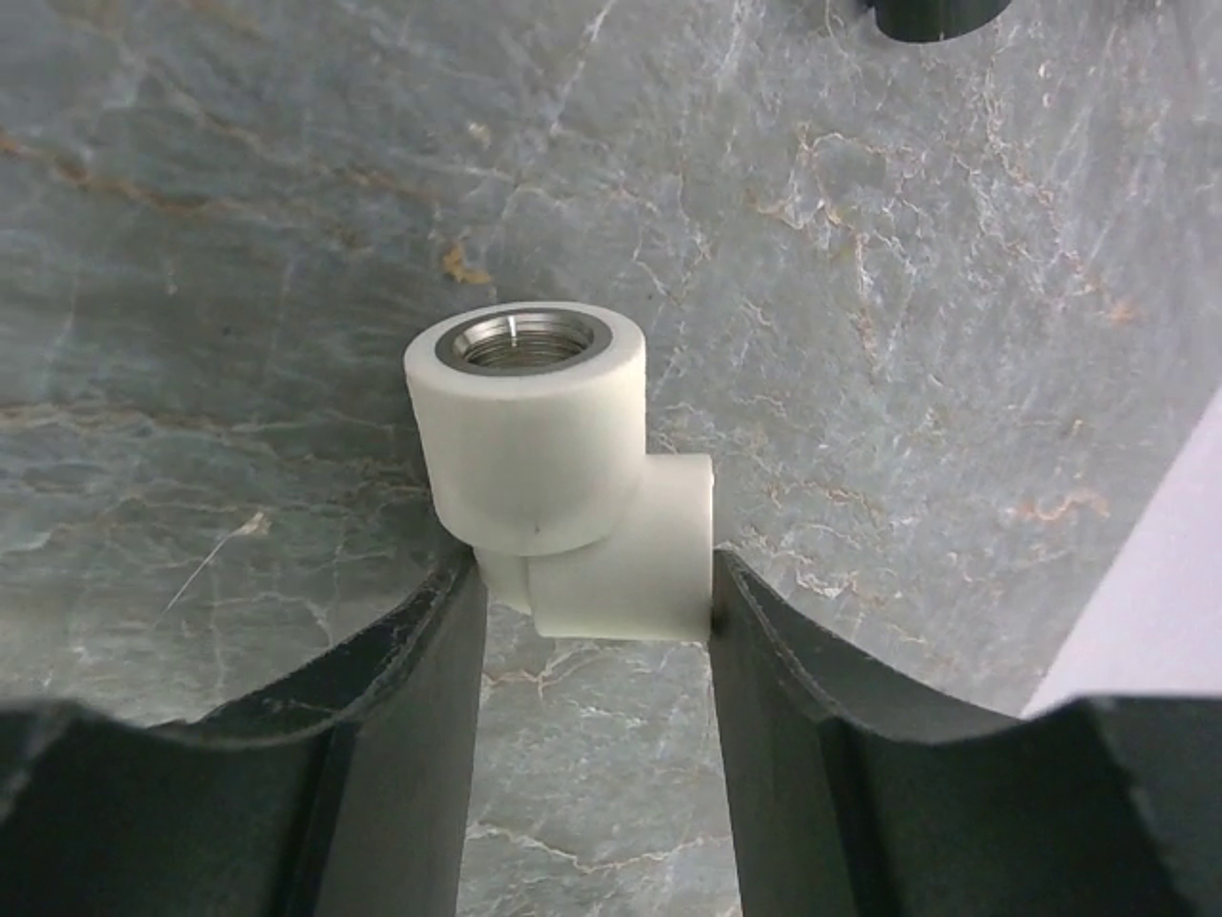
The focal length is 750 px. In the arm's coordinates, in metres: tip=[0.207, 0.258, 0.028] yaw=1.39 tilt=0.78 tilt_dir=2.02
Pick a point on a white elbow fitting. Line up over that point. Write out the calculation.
White elbow fitting: at (587, 530)
Where the gripper would land: (597, 564)
Gap right in the picture ≈ -0.014 m
Gap up in the picture ≈ 0.019 m
Picture right, in the arm's axes = (cos(yaw), sin(yaw)) = (cos(1.39), sin(1.39)) = (0.180, 0.984)
Picture up, in the arm's axes = (-sin(yaw), cos(yaw)) = (-0.984, 0.180)
Move = gap right × picture right + gap up × picture up = -0.014 × (0.180, 0.984) + 0.019 × (-0.984, 0.180) = (-0.021, -0.010) m
Goal = tip + move = (0.207, 0.258) + (-0.021, -0.010) = (0.186, 0.248) m
Length of the move = √((-0.021)² + (-0.010)²) = 0.023 m
Lined up to begin with (within 0.02 m)? 0.023 ≥ 0.02, so no
